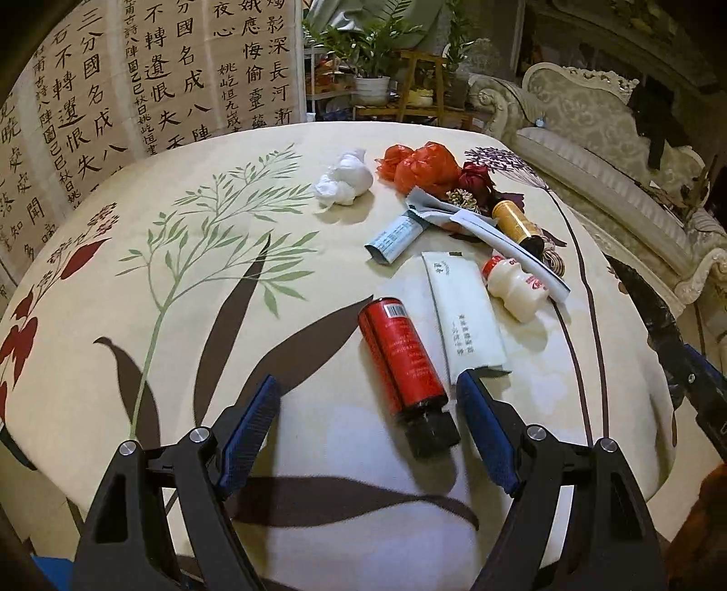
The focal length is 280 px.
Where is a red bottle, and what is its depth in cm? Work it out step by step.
Position in the image: (402, 359)
Opposite edges: (385, 386), (433, 364)
Apparent size = √((433 − 385)² + (386 − 364)²) = 53 px
Physical size ≈ 2.2 cm
Depth = focal length × physical size ÷ apparent size = 280 × 2.2 ÷ 53 = 11.6 cm
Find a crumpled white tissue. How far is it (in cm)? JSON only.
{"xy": [343, 180], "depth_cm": 19.9}
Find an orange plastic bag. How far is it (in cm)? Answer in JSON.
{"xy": [420, 168], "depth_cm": 20.0}
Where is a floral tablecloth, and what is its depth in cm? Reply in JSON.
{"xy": [182, 318], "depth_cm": 14.2}
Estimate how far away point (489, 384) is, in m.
0.12
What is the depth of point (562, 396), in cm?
11.8
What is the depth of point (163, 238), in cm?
19.1
